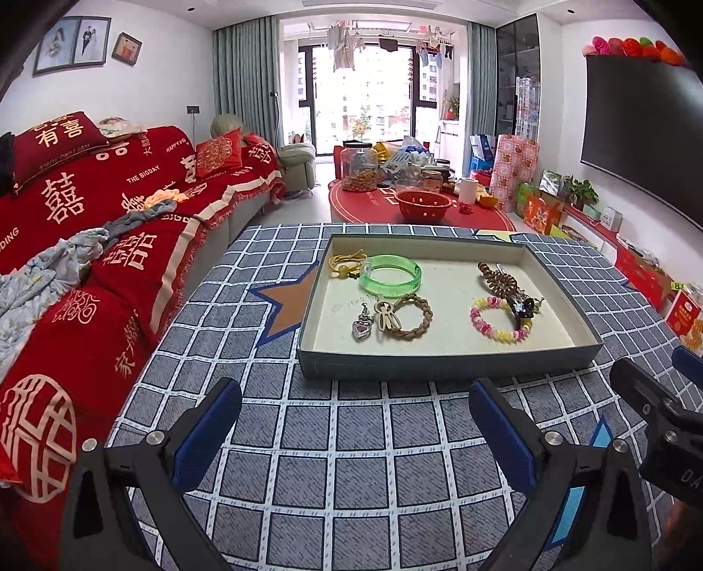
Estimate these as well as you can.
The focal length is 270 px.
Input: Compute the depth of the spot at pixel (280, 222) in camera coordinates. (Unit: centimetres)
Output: ~204.6 centimetres
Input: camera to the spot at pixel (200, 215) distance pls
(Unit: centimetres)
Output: ~103.7 centimetres
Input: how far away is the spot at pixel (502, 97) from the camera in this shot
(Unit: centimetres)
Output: ~230.6 centimetres
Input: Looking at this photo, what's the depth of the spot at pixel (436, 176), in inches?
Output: ~42.3 inches
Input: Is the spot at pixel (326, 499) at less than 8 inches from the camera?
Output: yes
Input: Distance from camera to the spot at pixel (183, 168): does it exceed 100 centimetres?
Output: yes
